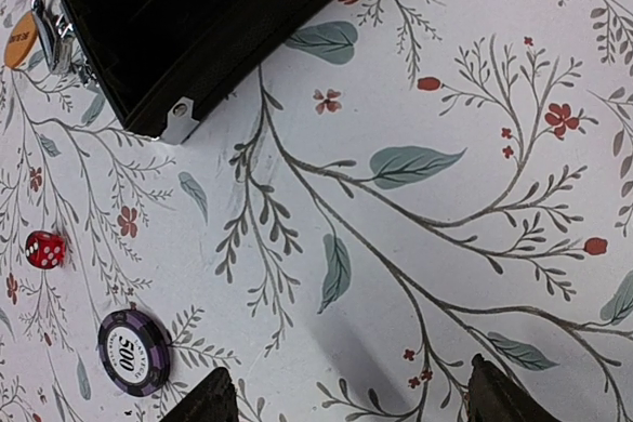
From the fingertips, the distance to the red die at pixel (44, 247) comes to 162 mm.
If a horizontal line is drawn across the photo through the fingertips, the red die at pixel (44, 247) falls above it.
